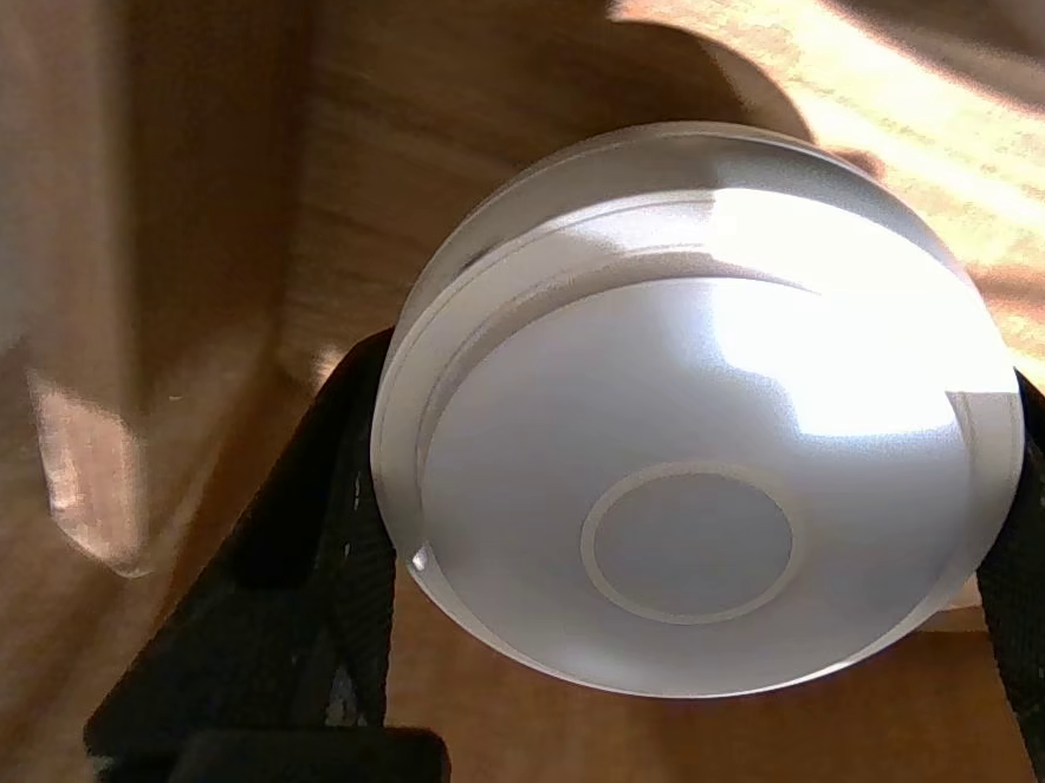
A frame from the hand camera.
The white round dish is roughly 6.9 centimetres across.
